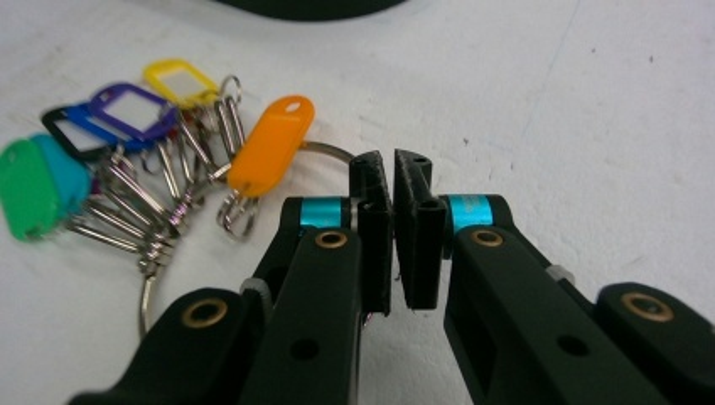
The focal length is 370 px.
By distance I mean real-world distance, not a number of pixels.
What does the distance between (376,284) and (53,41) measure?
0.749 feet

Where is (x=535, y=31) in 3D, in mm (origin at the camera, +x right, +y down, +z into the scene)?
(92, -88, 189)

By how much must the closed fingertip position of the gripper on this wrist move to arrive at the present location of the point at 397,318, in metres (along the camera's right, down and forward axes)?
(0.004, 0.030, 0.002)

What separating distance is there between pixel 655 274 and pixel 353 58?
151 millimetres

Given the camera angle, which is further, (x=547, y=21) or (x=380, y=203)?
(x=547, y=21)

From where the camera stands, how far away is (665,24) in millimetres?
188

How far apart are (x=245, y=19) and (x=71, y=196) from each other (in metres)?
0.129

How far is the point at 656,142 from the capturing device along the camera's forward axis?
0.148 metres

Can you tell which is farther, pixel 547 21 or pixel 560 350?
pixel 547 21

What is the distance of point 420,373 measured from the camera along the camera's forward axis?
0.346ft

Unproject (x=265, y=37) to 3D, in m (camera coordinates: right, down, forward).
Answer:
(-0.048, -0.086, 0.192)

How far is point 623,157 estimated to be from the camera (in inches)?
5.67

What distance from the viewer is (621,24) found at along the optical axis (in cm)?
18.9

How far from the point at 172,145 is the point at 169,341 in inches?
4.31

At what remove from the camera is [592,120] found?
0.507 ft

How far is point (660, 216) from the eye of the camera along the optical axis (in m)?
0.130

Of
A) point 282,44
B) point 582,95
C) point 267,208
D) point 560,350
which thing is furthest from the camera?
point 282,44

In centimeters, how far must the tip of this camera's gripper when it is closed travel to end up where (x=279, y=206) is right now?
4.6

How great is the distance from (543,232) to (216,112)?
0.441ft

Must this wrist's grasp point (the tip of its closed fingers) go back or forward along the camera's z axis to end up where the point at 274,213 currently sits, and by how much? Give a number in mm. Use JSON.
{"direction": "forward", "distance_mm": 23}

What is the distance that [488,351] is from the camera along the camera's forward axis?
0.066 m

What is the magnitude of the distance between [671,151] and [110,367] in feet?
0.704

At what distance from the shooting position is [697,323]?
0.055 meters

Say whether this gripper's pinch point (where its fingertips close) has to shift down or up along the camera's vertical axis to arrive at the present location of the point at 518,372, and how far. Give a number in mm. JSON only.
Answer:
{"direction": "down", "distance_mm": 18}

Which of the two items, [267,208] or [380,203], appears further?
[267,208]

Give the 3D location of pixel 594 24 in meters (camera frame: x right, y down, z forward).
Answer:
(0.124, -0.093, 0.190)

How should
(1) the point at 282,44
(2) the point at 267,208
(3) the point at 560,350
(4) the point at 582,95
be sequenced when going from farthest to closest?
(1) the point at 282,44, (4) the point at 582,95, (2) the point at 267,208, (3) the point at 560,350
